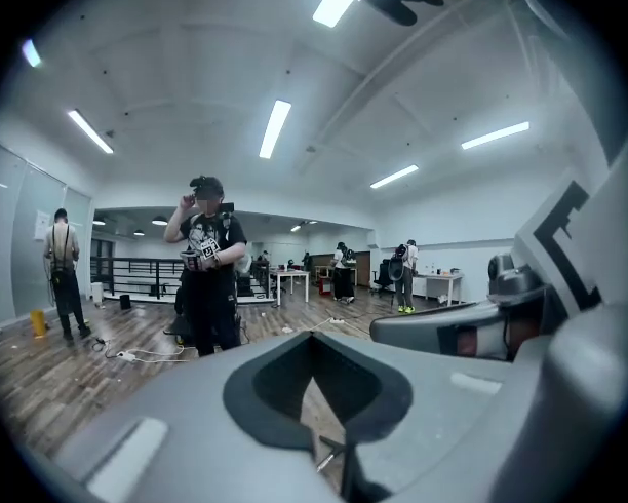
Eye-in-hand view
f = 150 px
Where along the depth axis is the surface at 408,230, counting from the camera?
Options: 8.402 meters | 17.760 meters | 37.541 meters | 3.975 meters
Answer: 3.975 meters
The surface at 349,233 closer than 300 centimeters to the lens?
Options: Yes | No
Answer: No
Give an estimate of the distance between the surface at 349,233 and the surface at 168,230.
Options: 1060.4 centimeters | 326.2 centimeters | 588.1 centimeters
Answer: 588.1 centimeters
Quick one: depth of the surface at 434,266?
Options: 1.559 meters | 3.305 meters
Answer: 3.305 meters
